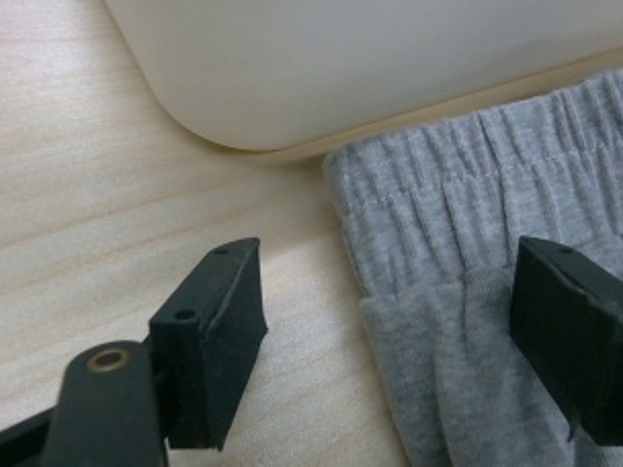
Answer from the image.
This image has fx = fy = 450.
Query: Looking at this photo, what's the depth of the spot at (103, 29)?
Result: Approximately 0.166 metres.
Query: Which has the larger depth value, the spot at (476, 236) or the spot at (533, 29)?
Result: The spot at (533, 29).
Query: Given the spot at (117, 406) and the spot at (238, 27), return the one farther from the camera.
Result: The spot at (238, 27).
Query: Please estimate how far the spot at (533, 29) lies from the spot at (476, 236).
Result: Approximately 0.094 metres.
Query: Say the depth of the spot at (591, 128).
Result: Approximately 0.132 metres.
